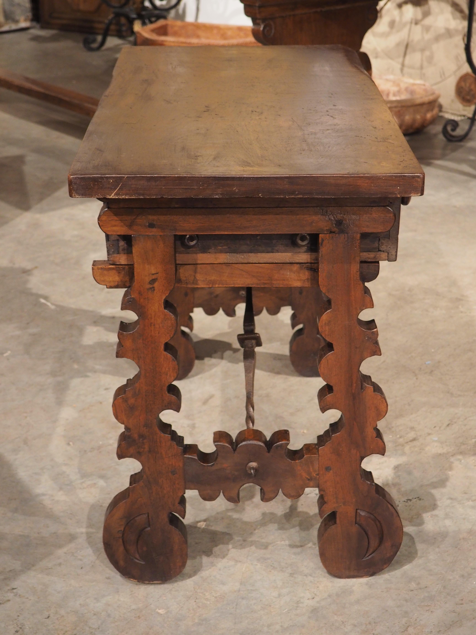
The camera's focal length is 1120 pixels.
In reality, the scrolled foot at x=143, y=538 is 0.5 feet wide.
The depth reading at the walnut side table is 5.9 feet.
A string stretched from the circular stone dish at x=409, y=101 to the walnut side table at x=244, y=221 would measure 8.3 feet.
